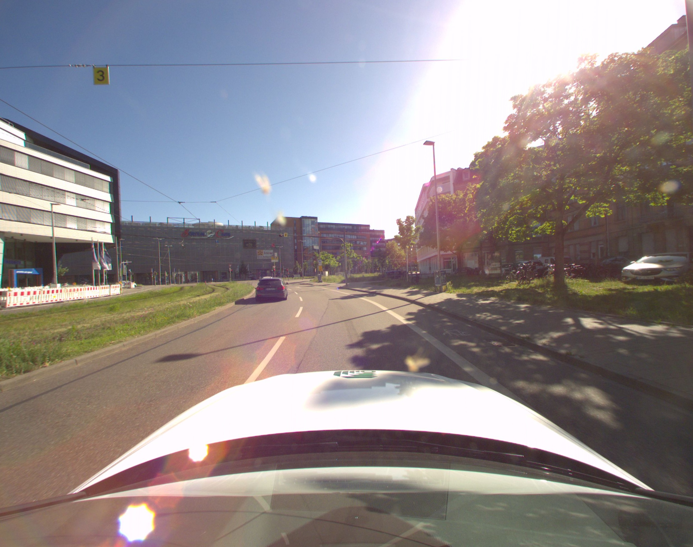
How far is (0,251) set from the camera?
3340cm

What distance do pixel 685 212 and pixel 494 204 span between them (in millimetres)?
20807

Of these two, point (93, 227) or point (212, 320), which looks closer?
point (212, 320)

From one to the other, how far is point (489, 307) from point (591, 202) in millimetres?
9160

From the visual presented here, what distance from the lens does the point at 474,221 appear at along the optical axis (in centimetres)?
2330

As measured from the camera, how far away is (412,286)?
19.7 metres

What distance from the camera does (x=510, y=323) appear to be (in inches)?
260

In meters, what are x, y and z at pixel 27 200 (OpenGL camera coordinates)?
(-44.57, 9.66, -35.65)

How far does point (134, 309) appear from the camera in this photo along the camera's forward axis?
480 inches

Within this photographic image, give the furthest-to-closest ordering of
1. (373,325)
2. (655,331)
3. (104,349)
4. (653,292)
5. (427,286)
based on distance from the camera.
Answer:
(427,286)
(653,292)
(373,325)
(104,349)
(655,331)

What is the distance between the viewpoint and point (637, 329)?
5130mm

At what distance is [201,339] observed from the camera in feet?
20.7

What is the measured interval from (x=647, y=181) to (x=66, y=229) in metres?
63.3

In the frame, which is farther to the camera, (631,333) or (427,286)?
(427,286)

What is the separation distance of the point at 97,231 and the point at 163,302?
44248 millimetres

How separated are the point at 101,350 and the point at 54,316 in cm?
951

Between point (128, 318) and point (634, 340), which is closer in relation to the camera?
point (634, 340)

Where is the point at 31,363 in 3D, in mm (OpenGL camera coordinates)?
(-5223, -1475, -4230)

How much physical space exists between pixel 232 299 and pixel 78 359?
1032 cm

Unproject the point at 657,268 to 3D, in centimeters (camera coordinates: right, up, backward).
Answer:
(1243, 16, -1054)

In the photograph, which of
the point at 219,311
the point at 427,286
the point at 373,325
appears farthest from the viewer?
the point at 427,286

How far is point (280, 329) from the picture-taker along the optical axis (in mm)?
7137

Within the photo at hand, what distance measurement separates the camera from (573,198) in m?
13.9
